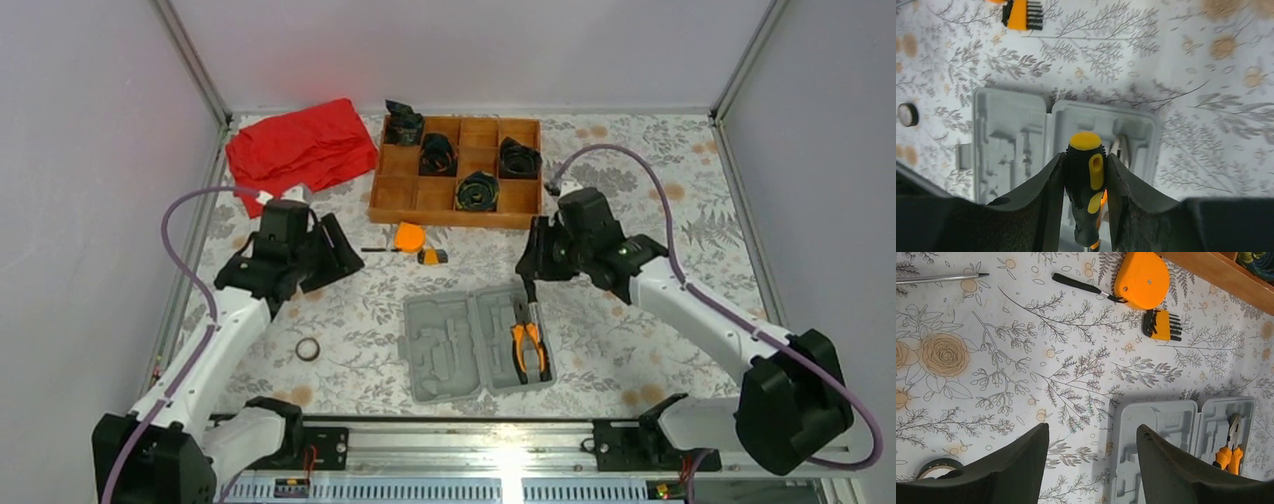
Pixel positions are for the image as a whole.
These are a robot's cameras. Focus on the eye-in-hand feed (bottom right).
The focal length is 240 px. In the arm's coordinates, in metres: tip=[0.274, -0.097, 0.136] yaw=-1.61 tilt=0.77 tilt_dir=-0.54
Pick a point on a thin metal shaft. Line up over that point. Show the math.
Thin metal shaft: at (943, 278)
Spot straight below the gripper: (1042, 390)
Offset right in the picture ≈ -0.081 m
Offset up in the picture ≈ 0.103 m
Picture right, in the arm's axes = (cos(yaw), sin(yaw)) = (cos(-1.61), sin(-1.61)) = (-0.039, -0.999)
Picture up, in the arm's axes = (-sin(yaw), cos(yaw)) = (0.999, -0.039)
Move = offset right * picture right + offset up * picture up = -0.081 * (-0.039, -0.999) + 0.103 * (0.999, -0.039) = (0.106, 0.077) m
New position = tip + move = (0.274, -0.097) + (0.106, 0.077) = (0.380, -0.020) m
Length of the move = sqrt(0.106^2 + 0.077^2) = 0.131 m
Lined up before the move (within 0.02 m)? 0.131 >= 0.02, so no
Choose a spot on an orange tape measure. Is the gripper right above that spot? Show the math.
Orange tape measure: at (1141, 276)
Spot straight below the gripper: (1042, 390)
Offset right in the picture ≈ 0.103 m
Offset up in the picture ≈ 0.120 m
Picture right, in the arm's axes = (cos(yaw), sin(yaw)) = (cos(-1.61), sin(-1.61)) = (-0.039, -0.999)
Picture up, in the arm's axes = (-sin(yaw), cos(yaw)) = (0.999, -0.039)
Move = offset right * picture right + offset up * picture up = 0.103 * (-0.039, -0.999) + 0.120 * (0.999, -0.039) = (0.116, -0.108) m
New position = tip + move = (0.274, -0.097) + (0.116, -0.108) = (0.390, -0.205) m
Length of the move = sqrt(0.116^2 + (-0.108)^2) = 0.158 m
Lined up (within 0.02 m)? 0.158 >= 0.02, so no
